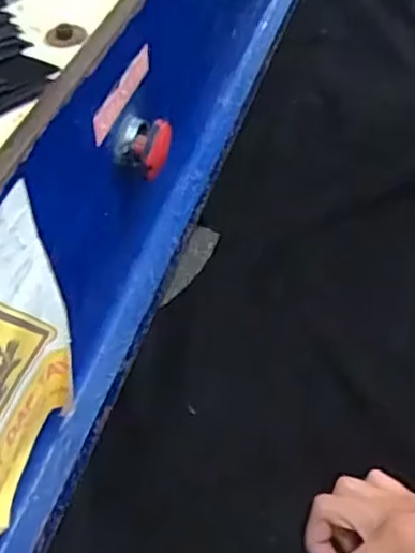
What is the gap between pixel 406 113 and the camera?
78.5 centimetres

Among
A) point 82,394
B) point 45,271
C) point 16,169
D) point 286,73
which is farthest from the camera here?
point 286,73

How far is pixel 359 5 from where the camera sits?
943 mm

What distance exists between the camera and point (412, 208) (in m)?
0.703

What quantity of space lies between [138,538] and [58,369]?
15.8cm

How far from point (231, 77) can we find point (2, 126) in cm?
36.0

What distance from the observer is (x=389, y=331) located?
62.9 centimetres

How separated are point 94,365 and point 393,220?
38.2 cm

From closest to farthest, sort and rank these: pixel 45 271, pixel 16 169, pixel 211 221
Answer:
pixel 16 169 < pixel 45 271 < pixel 211 221

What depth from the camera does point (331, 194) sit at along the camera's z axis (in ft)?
2.330

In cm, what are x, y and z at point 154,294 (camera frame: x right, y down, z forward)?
(-4.0, 1.3, 51.4)

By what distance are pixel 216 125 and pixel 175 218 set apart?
115 mm

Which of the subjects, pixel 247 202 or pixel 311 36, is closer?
pixel 247 202

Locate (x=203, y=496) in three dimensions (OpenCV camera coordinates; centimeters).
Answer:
(-0.3, 16.2, 50.4)

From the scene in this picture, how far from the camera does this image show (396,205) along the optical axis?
0.705 metres

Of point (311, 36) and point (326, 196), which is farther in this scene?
point (311, 36)

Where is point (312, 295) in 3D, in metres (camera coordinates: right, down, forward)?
(0.101, 0.018, 0.650)

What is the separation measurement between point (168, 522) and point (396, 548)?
0.159m

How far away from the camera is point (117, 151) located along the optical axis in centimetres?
42.0

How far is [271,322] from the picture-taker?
0.620 meters

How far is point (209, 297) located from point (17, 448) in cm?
26.9

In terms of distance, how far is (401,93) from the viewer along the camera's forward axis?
80.9 cm

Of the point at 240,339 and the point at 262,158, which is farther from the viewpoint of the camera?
the point at 262,158
